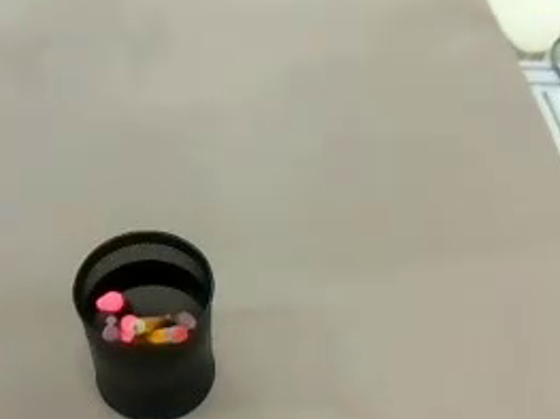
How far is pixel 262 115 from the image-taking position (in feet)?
2.241

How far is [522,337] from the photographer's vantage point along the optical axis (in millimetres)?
550

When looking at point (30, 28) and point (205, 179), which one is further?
point (30, 28)

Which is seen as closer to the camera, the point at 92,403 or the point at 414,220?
the point at 92,403

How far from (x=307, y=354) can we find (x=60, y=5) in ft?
1.574

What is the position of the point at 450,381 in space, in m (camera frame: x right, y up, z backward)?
(0.121, -0.116, -0.521)

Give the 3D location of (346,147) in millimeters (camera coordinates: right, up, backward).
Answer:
(57, 53, -662)

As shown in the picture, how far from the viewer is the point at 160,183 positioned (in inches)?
24.54

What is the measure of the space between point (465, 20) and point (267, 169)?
316mm

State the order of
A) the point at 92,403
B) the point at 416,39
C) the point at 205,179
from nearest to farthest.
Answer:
1. the point at 92,403
2. the point at 205,179
3. the point at 416,39

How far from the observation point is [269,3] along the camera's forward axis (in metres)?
0.797

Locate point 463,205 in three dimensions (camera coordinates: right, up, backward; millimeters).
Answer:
(152, 6, -628)

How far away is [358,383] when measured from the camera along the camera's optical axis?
516 mm

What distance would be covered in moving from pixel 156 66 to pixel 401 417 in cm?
40.1

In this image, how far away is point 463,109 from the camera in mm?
706

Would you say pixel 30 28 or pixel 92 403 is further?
pixel 30 28

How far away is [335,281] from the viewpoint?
0.570 meters

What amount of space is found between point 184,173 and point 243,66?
14.7cm

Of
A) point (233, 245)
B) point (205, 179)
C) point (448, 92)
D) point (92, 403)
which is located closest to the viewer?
point (92, 403)

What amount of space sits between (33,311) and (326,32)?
0.410 m

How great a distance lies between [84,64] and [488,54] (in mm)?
402

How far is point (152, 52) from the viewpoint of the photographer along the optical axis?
0.735 meters

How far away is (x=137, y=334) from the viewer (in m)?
0.405
